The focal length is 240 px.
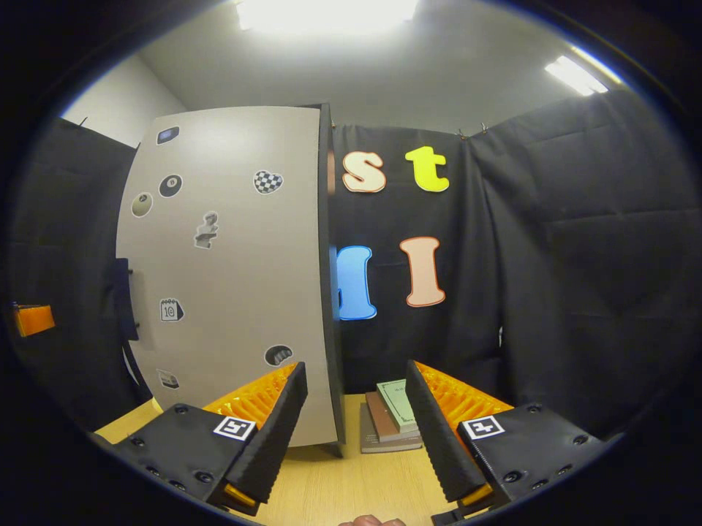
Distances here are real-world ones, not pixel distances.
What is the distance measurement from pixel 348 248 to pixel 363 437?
72.6 centimetres

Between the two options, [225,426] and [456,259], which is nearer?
[225,426]

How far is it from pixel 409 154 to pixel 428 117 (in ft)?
1.388

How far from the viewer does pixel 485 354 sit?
0.777 metres

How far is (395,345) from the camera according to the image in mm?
862

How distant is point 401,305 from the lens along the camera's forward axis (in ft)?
2.890

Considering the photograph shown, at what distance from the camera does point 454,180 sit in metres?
0.945

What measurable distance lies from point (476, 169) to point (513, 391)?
3.634 feet

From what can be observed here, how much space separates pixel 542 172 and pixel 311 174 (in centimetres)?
81.4

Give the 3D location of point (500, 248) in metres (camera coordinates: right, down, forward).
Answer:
(0.593, -0.068, 0.792)

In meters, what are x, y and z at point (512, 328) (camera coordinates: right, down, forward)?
(0.601, 0.274, 0.688)

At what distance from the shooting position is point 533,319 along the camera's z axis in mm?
609

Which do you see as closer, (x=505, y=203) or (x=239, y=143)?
(x=239, y=143)

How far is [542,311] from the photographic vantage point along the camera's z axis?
0.580 meters

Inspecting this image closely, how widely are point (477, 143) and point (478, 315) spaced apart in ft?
3.026

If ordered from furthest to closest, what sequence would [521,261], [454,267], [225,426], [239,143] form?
[454,267]
[521,261]
[239,143]
[225,426]

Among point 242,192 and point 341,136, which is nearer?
point 242,192

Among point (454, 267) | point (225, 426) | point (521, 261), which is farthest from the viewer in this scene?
point (454, 267)

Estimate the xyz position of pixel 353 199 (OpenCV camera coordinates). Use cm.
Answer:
(0.9, -28.8, 89.6)

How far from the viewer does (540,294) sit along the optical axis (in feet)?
1.962

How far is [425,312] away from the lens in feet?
2.908

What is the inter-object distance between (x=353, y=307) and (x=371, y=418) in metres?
0.450

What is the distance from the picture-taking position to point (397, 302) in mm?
881
